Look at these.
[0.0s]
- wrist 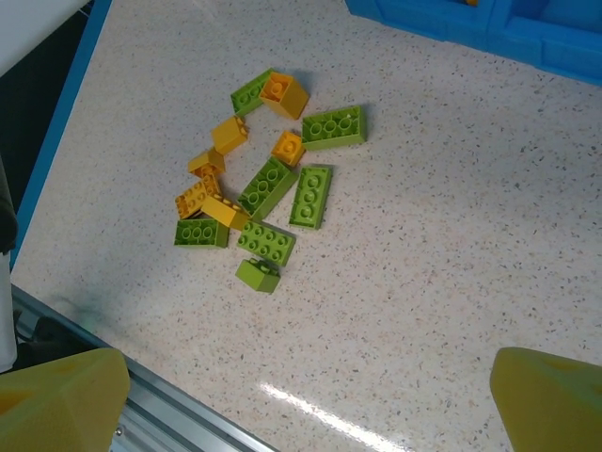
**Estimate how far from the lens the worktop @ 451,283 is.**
12in.

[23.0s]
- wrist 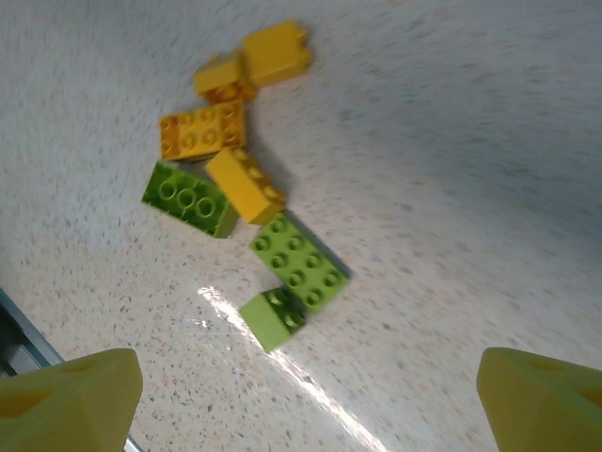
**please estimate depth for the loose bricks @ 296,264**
9in.

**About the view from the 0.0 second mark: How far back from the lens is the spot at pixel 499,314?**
11in.

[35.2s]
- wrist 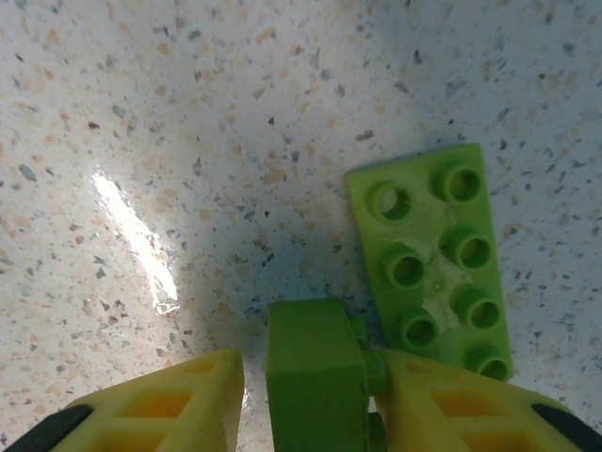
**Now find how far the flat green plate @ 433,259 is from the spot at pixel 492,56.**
2in.

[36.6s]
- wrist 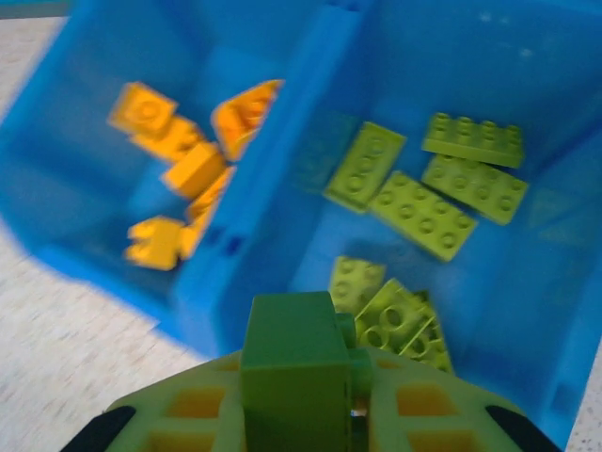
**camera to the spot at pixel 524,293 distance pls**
7in.

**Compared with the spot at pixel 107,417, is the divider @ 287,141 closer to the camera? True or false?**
False.

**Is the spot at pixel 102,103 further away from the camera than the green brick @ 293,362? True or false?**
True.

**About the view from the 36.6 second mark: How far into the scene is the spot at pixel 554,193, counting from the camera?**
8in.

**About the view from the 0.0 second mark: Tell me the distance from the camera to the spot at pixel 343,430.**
13in.

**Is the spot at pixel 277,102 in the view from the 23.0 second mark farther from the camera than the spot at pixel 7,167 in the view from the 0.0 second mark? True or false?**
False.

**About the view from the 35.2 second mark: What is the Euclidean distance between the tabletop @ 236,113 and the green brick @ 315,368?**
2in.

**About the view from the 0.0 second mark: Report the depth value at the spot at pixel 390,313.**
13in.

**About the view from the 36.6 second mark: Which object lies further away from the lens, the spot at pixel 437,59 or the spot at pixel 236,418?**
The spot at pixel 437,59.

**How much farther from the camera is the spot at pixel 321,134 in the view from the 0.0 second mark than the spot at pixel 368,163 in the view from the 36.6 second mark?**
4in.

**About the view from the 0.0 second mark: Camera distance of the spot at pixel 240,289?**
16in.

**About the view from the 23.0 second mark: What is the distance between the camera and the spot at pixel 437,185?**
9in.

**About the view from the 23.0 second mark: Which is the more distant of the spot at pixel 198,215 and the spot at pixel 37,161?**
The spot at pixel 37,161.

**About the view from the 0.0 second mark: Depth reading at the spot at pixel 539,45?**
11in.

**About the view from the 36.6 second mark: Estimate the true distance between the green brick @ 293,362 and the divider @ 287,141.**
5in.

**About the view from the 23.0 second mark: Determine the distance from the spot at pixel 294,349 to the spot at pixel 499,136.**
7in.

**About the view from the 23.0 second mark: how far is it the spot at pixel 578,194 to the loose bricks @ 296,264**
7in.

